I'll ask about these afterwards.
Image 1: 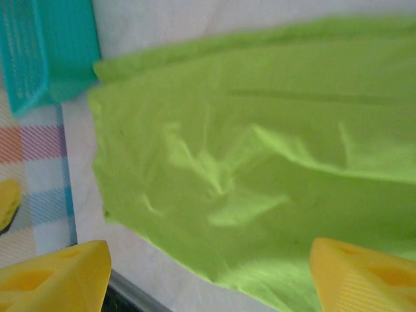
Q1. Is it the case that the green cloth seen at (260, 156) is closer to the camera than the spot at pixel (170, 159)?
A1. yes

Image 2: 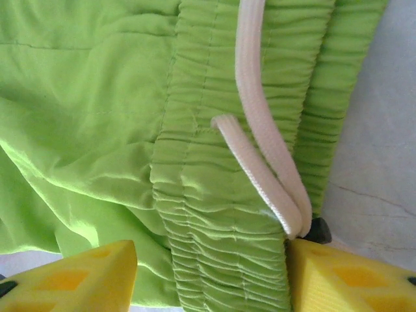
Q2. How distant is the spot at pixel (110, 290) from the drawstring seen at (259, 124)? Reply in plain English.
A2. I'd say 64 mm.

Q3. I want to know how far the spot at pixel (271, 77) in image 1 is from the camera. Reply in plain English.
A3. The spot at pixel (271, 77) in image 1 sits about 226 mm away.

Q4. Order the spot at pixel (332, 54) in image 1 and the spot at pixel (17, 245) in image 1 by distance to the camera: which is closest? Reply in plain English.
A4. the spot at pixel (332, 54) in image 1

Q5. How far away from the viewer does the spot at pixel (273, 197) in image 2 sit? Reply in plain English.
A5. Its depth is about 77 mm.

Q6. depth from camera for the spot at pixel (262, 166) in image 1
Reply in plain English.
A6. Maybe 227 mm.

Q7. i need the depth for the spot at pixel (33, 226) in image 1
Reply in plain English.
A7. 665 mm.

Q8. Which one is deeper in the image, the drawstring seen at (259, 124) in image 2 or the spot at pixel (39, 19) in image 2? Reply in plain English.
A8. Probably the spot at pixel (39, 19) in image 2.

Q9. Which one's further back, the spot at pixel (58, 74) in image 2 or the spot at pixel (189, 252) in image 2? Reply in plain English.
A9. My answer is the spot at pixel (58, 74) in image 2.

